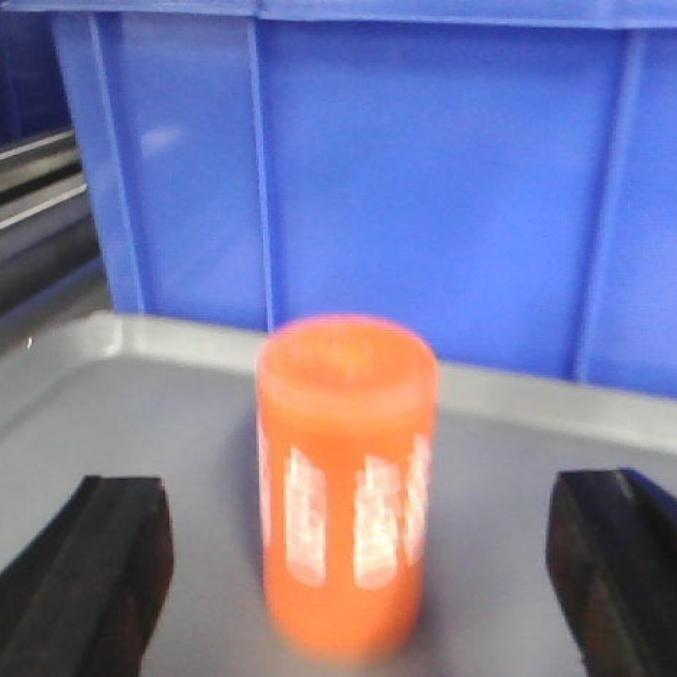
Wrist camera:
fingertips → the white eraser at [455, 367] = white eraser not found
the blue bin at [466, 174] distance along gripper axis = 182 mm
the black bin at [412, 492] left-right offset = not in view
